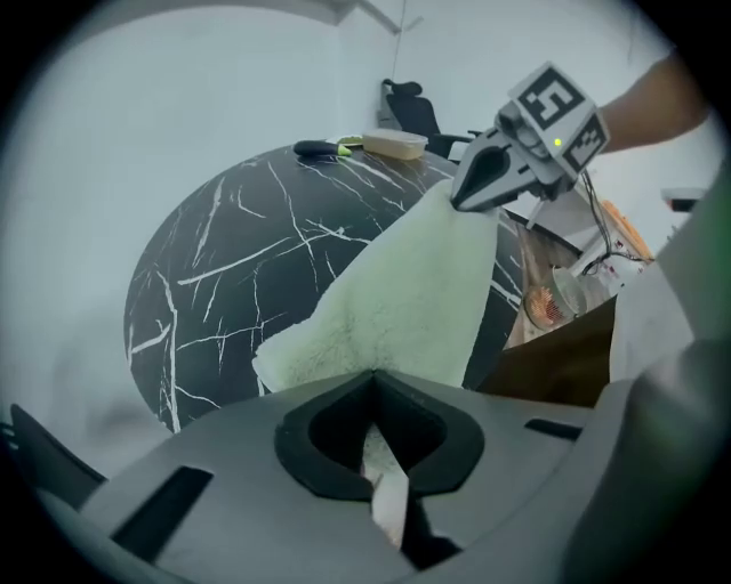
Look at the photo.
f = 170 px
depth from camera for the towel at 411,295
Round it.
around 13 cm
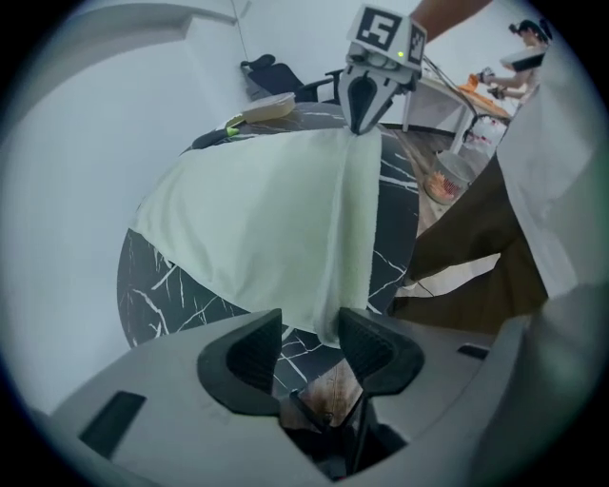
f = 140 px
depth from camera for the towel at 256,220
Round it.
around 17 cm
